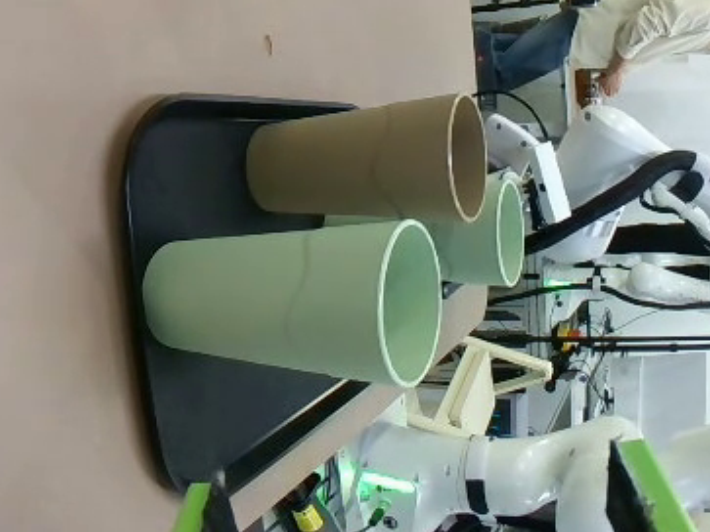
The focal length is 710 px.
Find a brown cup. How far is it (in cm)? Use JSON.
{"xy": [409, 157], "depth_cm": 42.4}
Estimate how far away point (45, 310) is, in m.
0.312
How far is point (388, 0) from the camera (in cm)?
80.0
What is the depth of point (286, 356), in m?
0.340
